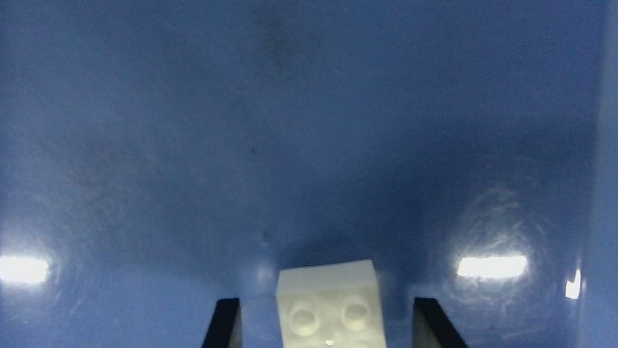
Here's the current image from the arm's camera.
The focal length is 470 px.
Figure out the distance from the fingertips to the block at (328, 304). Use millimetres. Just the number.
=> 16
